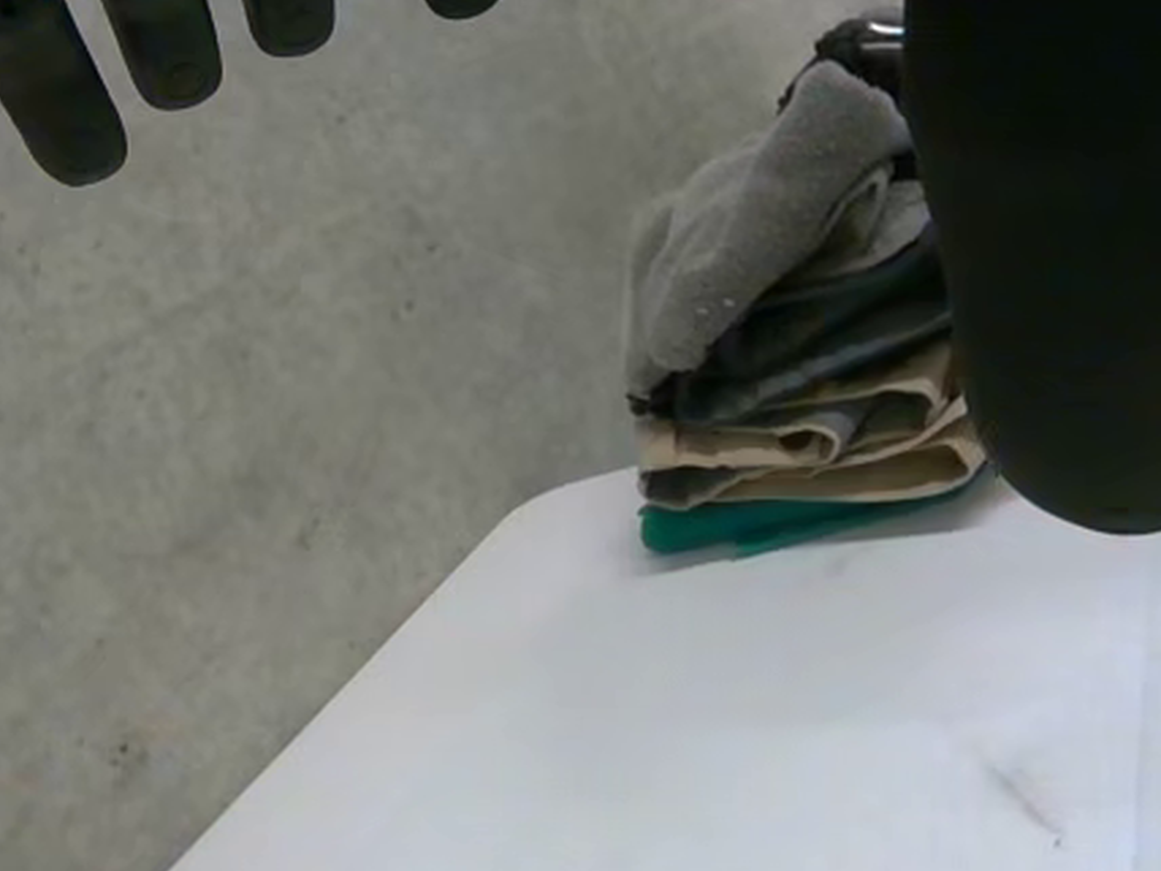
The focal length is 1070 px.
length the grey towel at (758,207) please
Answer:
Best guess, 0.196 m.
In this picture, how far from the camera is the grey towel at (758,207)?
Answer:
0.535 m.
what's the real distance the grey towel at (758,207) to the teal cloth at (763,527)
Answer:
Roughly 0.206 m.
How far from the camera would you say the teal cloth is?
Answer:
It's roughly 0.639 m from the lens.
